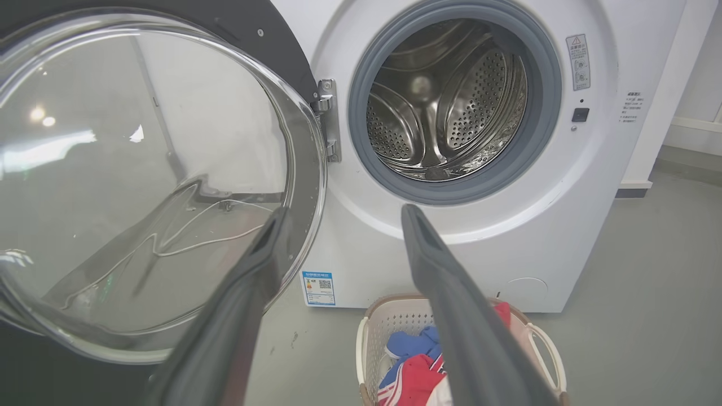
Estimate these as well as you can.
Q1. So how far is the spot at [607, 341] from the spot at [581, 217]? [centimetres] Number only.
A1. 32.6

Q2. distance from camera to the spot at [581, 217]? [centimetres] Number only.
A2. 49.5

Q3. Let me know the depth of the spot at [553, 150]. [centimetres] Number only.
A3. 46.2

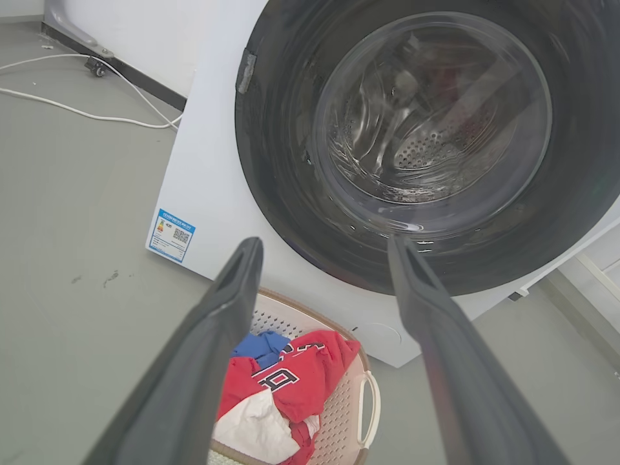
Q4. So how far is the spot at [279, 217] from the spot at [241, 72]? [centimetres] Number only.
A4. 20.1

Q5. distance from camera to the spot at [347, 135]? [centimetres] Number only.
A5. 45.7

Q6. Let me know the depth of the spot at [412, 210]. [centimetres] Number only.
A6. 51.0

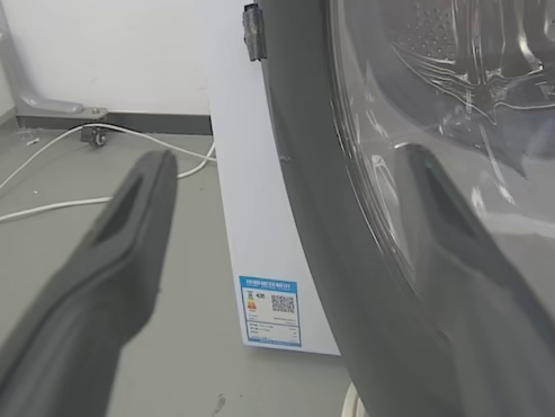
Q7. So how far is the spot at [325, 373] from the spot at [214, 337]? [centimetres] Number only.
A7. 16.3

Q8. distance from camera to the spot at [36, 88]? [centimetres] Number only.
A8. 127.7

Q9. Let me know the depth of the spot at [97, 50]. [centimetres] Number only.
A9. 118.7

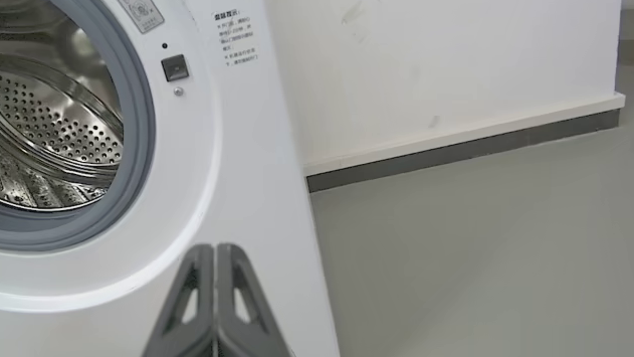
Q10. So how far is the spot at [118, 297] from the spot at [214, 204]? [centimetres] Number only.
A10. 17.7

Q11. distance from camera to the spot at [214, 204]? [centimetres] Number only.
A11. 51.1

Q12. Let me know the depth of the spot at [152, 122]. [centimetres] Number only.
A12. 48.8

